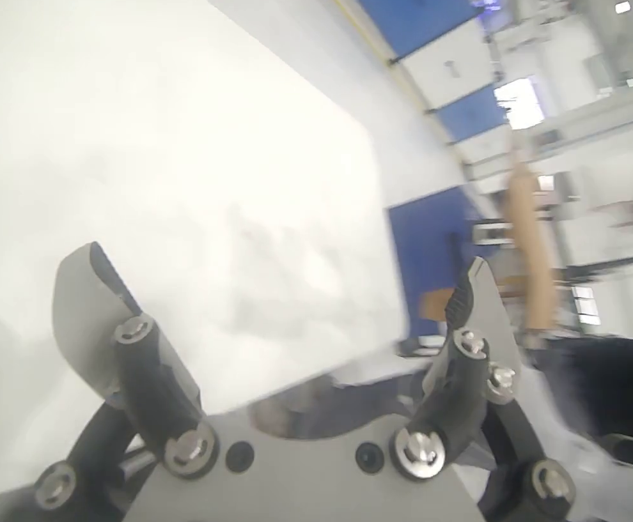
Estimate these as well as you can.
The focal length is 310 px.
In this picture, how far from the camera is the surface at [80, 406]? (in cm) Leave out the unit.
23.7

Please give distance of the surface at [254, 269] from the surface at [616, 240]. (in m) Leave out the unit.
7.927

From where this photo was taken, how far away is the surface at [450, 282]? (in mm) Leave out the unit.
833

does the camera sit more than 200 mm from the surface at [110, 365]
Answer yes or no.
no

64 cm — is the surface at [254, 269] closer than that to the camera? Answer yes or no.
yes

